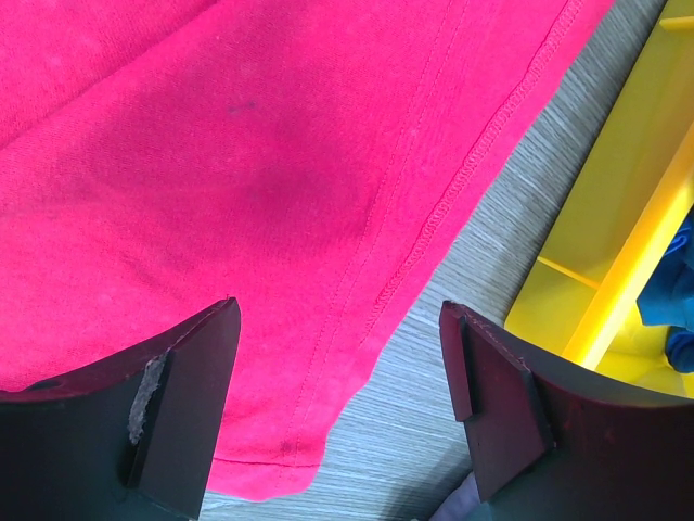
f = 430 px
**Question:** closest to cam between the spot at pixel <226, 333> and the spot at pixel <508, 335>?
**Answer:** spot at pixel <508, 335>

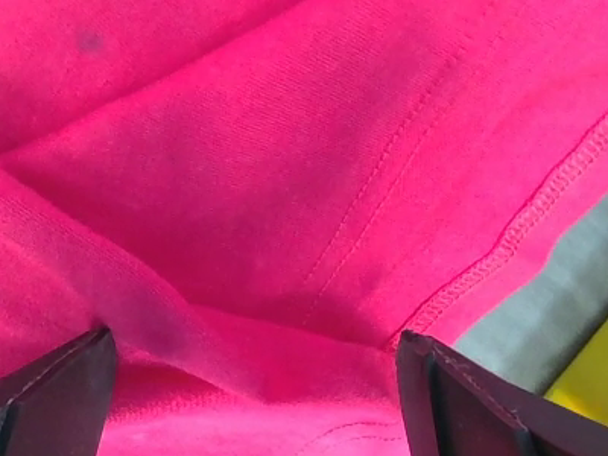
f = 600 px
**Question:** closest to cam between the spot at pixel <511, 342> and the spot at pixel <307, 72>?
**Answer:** spot at pixel <307, 72>

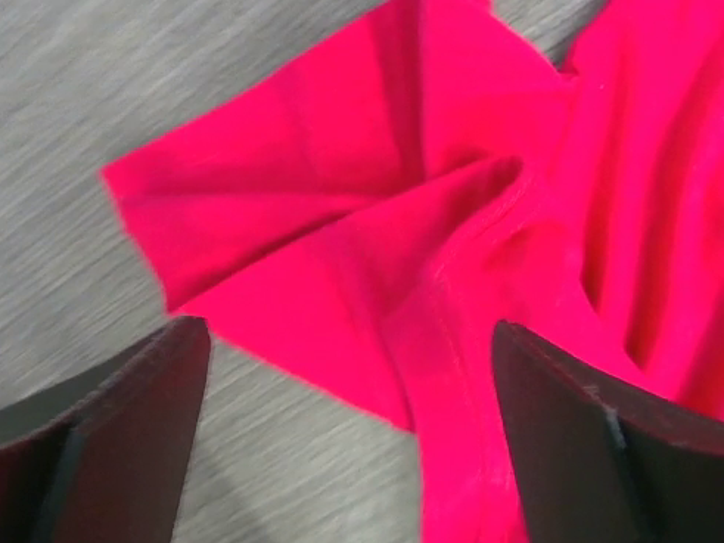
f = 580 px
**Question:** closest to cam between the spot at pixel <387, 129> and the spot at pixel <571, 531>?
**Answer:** spot at pixel <571, 531>

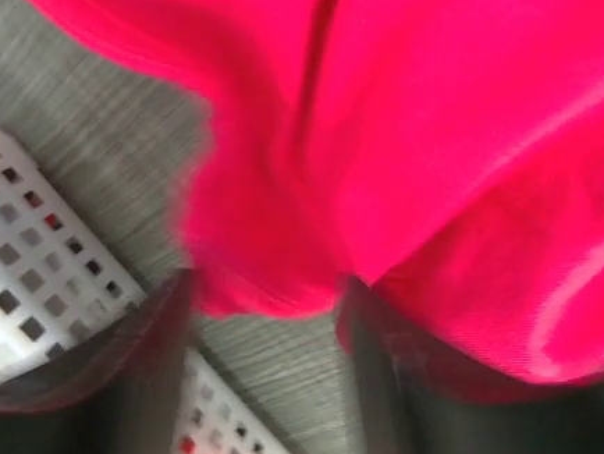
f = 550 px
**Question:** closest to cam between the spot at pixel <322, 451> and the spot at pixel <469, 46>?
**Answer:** spot at pixel <469, 46>

